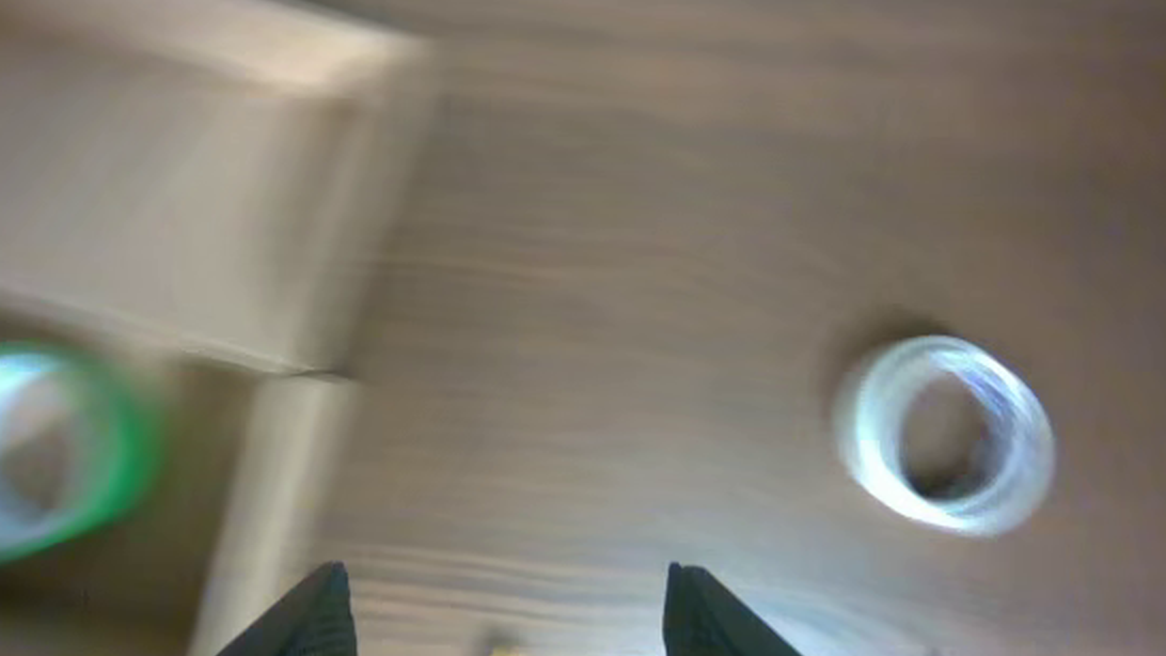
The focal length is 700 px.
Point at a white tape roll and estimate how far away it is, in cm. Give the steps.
Location: (915, 364)
Endpoints: (857, 370), (1037, 504)
Apparent size = sqrt((1037 - 857)^2 + (504 - 370)^2) = 224 px
Real size: about 12.4 cm
Distance from the camera = focal length * real size / apparent size = 700 * 12.4 / 224 = 38.8 cm
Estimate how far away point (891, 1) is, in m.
0.397
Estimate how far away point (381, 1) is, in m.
0.375
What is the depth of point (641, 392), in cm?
36.5
